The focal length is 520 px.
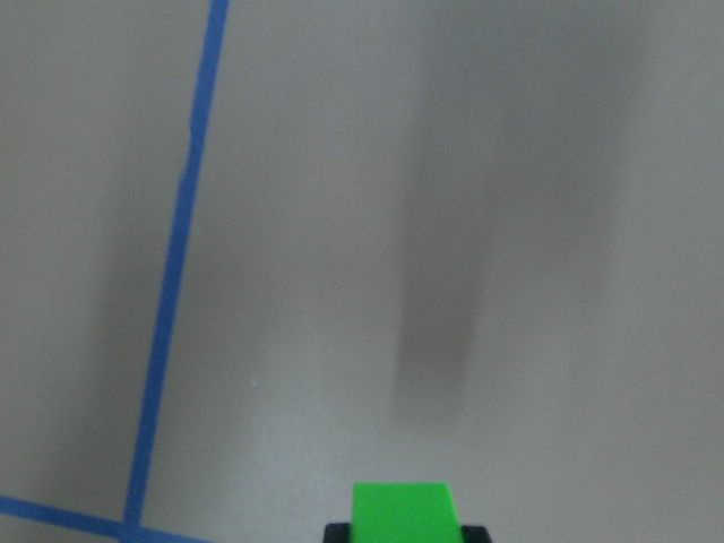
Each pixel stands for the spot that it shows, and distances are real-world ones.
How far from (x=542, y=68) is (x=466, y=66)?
4.0cm

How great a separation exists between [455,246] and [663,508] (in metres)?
0.183

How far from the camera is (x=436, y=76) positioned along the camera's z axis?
0.278m

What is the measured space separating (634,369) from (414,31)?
216 millimetres

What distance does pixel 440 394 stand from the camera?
0.284m

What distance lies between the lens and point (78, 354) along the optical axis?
0.288 metres

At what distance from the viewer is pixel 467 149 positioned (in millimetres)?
279

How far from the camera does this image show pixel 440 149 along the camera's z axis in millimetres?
279

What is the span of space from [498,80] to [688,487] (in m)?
0.242

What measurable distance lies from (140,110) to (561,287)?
0.807 ft

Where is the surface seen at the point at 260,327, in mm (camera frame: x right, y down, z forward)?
(-56, 32, 285)

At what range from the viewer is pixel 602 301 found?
0.921 ft

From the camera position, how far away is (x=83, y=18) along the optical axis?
0.280 metres

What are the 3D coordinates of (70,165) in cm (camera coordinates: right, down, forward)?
(-15.9, -5.7, 28.4)

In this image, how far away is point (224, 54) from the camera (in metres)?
0.280

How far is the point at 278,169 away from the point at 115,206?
91mm

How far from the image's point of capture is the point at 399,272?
11.13 inches

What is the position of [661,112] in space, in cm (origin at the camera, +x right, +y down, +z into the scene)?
(15.7, -8.3, 27.6)
